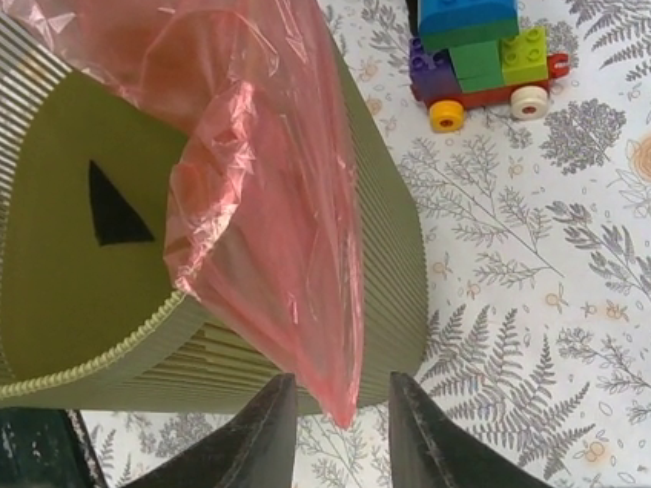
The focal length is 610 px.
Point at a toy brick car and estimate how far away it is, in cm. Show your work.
Position in the image: (472, 57)
Endpoints: (410, 53), (543, 34)
Size in the image = sqrt((543 - 410)^2 + (53 - 34)^2) = 134 px
Actual size: about 9.7 cm
Depth = focal length * actual size / size in the image = 610 * 9.7 / 134 = 44.2 cm
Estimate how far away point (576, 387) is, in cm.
41.0
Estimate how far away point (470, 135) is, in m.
0.49
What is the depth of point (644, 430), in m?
0.39
